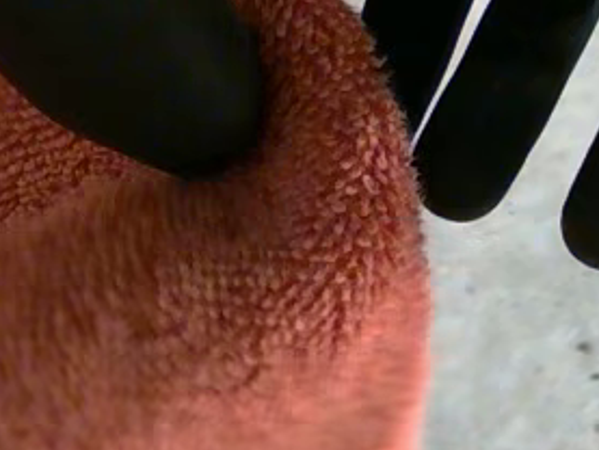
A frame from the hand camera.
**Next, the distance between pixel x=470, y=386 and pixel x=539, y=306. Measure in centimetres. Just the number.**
9.0

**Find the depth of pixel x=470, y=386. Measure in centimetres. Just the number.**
59.7

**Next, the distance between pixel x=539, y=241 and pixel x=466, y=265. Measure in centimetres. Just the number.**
7.2

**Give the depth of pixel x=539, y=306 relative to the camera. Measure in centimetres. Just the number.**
63.7

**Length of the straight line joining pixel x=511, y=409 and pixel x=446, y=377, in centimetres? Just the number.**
5.6

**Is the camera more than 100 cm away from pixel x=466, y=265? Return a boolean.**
False

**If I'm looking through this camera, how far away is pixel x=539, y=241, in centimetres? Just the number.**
65.6

